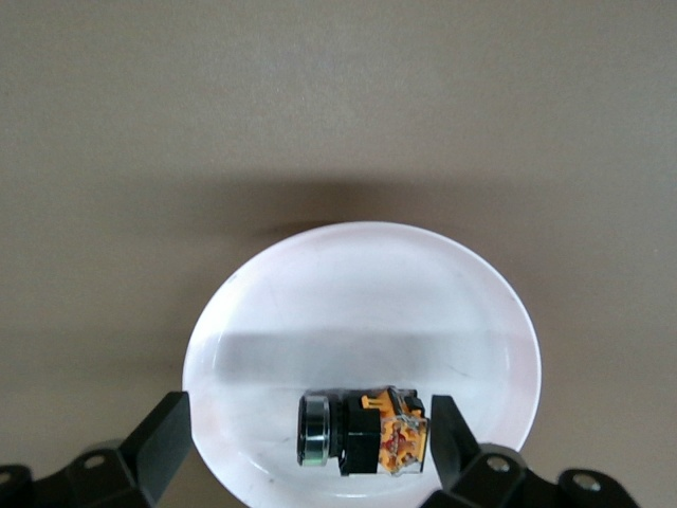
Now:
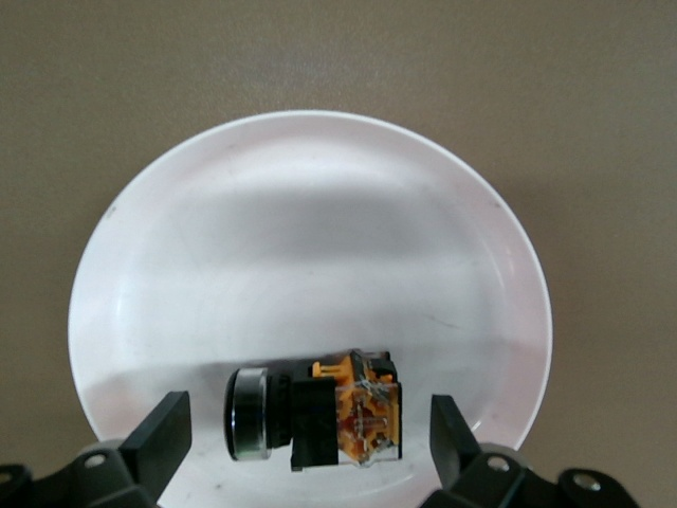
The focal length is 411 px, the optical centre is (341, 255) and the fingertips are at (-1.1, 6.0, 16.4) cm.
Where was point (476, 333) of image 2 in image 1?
[482, 380]
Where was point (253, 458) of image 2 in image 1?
[314, 465]
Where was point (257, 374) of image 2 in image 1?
[320, 401]
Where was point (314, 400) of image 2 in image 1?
[365, 426]
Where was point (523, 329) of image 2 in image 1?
[518, 380]
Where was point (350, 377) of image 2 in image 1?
[391, 410]
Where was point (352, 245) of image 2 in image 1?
[397, 310]
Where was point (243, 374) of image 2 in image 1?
[310, 400]
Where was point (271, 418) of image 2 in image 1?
[332, 436]
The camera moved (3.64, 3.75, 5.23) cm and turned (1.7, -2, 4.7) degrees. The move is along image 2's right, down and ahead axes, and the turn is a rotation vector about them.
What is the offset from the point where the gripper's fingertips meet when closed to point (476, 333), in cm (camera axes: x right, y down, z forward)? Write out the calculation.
Match in image 1: (482, 380)
Lens distortion: small
Corrected for the turn = (482, 380) rotated by (-1.7, 2, -4.7) degrees = (510, 382)
Disparity in y = 382 - 333 = 49 px
Pixels from centre = 382 - 255 = 127 px
Depth = (focal length × move down - pixels from centre × move ahead) / disparity = (411 × 3.75 - 127 × 5.23) / 49 = (1541.25 - 664.21) / 49 = 877.04 / 49 = 17.9 cm
Right of the camera = (x - centre x) × depth / focal length = (476 - 341) × 17.9 / 411 = 5.9 cm
Down from the camera = (y - centre y) × depth / focal length = (333 - 255) × 17.9 / 411 = 3.4 cm
Offset = (right, down, depth) - fingertips = (5.9, 3.4, 17.9) - (-1.1, 6.0, 16.4) = (7.0, -2.6, 1.5) cm
If I closed now, would that point be between the fingertips? no
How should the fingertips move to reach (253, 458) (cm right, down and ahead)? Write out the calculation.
Match in image 1: (314, 465)
Lens distortion: small
Corrected for the turn = (314, 465) rotated by (-1.7, 2, -4.7) degrees = (346, 481)
Disparity in x = 346 - 253 = 93 px
Pixels from centre = 346 - 341 = 5 px
Depth = (focal length × move right - pixels from centre × move ahead) / disparity = (411 × 3.64 - 5 × 5.23) / 93 = (1496.04 - 26.15) / 93 = 1469.89 / 93 = 15.8 cm
Right of the camera = (x - centre x) × depth / focal length = (253 - 341) × 15.8 / 411 = -3.4 cm
Down from the camera = (y - centre y) × depth / focal length = (458 - 255) × 15.8 / 411 = 7.8 cm
Offset = (right, down, depth) - fingertips = (-3.4, 7.8, 15.8) - (-1.1, 6.0, 16.4) = (-2.3, 1.8, -0.6) cm
If I closed now, would that point be between the fingertips? maybe
